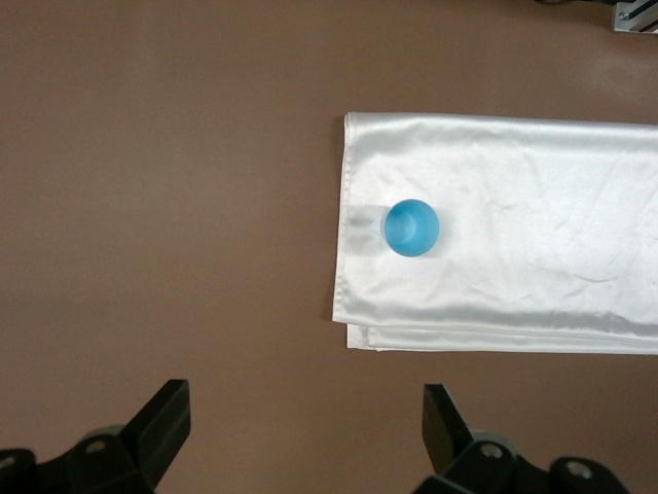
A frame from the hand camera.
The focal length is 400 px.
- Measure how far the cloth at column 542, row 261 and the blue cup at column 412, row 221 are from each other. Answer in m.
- The estimated distance from the blue cup at column 412, row 221 to the cloth at column 542, row 261 is 0.238 m.
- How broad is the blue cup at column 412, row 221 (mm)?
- Measured across, the blue cup at column 412, row 221 comes to 75 mm.
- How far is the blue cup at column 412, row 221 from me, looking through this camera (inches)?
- The blue cup at column 412, row 221 has a depth from the camera of 21.0 in.
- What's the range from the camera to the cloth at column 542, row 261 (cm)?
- From the viewpoint of this photo, the cloth at column 542, row 261 is 61.2 cm away.
